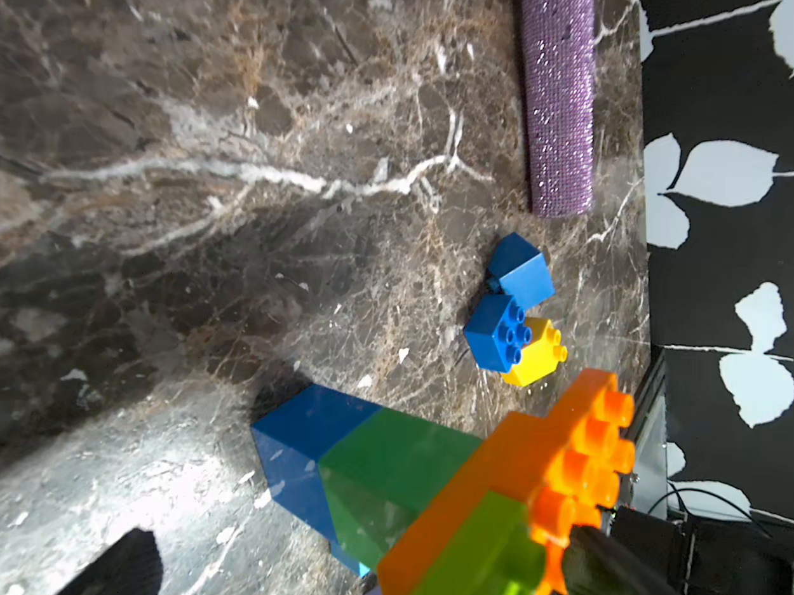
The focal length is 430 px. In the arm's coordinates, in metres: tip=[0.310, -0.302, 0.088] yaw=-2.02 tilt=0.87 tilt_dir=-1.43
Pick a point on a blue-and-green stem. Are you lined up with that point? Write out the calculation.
Blue-and-green stem: at (349, 460)
Going straight down, the gripper lands at: (355, 544)
Gap right in the picture ≈ 0.023 m
Gap up in the picture ≈ 0.005 m
Picture right, in the arm's axes = (cos(yaw), sin(yaw)) = (cos(-2.02), sin(-2.02)) = (-0.434, -0.901)
Picture up, in the arm's axes = (-sin(yaw), cos(yaw)) = (0.901, -0.434)
Move = gap right × picture right + gap up × picture up = 0.023 × (-0.434, -0.901) + 0.005 × (0.901, -0.434) = (-0.005, -0.023) m
Target = tip + move = (0.310, -0.302) + (-0.005, -0.023) = (0.305, -0.325) m
Distance to move = √((-0.005)² + (-0.023)²) = 0.024 m
Lined up (within 0.02 m)? 0.024 ≥ 0.02, so no
